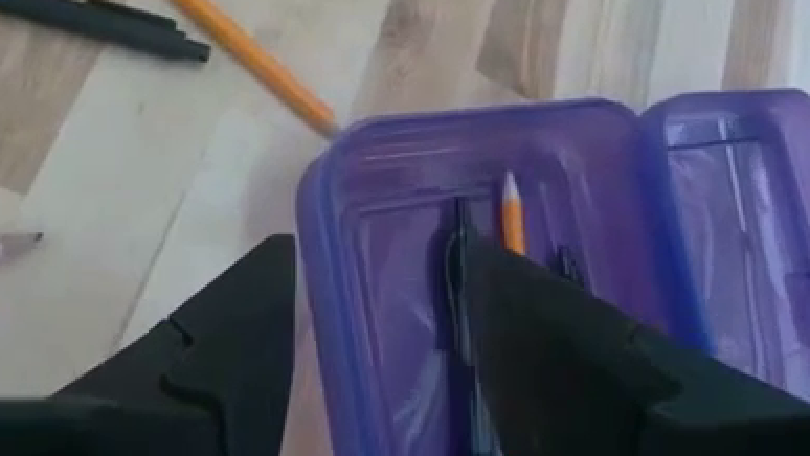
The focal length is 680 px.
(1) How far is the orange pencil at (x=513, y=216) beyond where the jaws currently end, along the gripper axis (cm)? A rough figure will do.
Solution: About 14 cm
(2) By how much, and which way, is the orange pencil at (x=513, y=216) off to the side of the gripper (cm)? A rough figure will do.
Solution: Right by 6 cm
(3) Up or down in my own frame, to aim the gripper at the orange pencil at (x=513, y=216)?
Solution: Down
